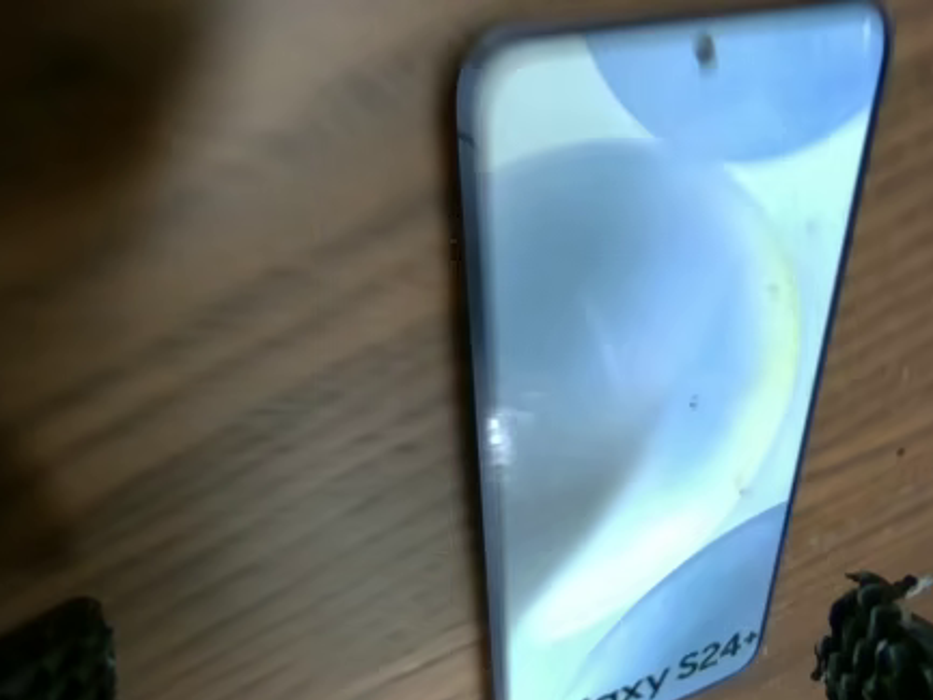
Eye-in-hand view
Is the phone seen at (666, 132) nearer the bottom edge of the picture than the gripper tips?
no
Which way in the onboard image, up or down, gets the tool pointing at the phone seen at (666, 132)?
up
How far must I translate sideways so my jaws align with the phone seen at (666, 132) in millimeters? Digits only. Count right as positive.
33
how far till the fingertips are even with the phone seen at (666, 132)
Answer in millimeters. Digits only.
38
